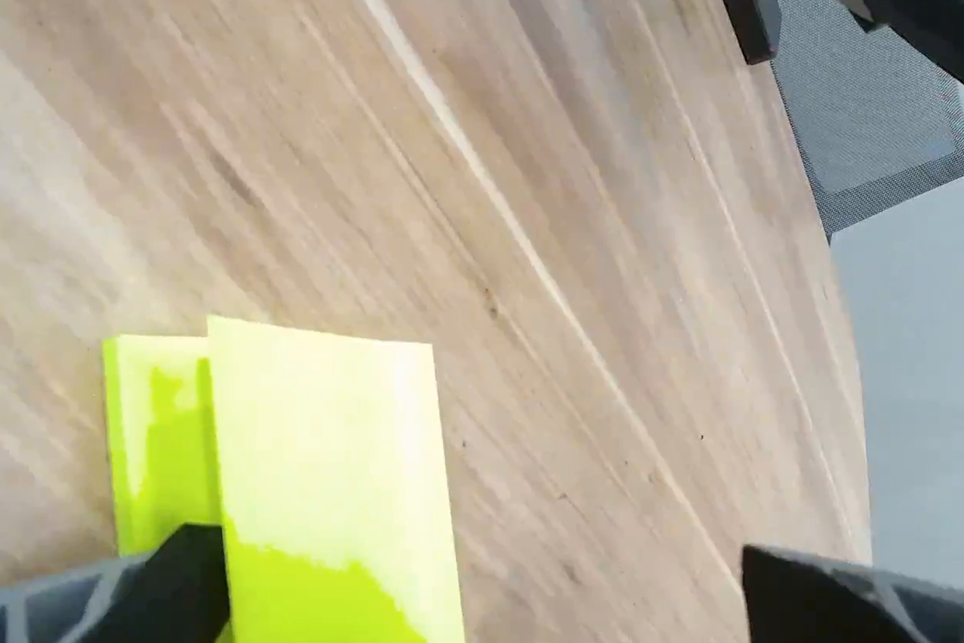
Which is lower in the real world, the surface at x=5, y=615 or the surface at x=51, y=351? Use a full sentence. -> The one that's lower is the surface at x=51, y=351.
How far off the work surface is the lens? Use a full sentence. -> The camera is 11.0 centimeters above the work surface.
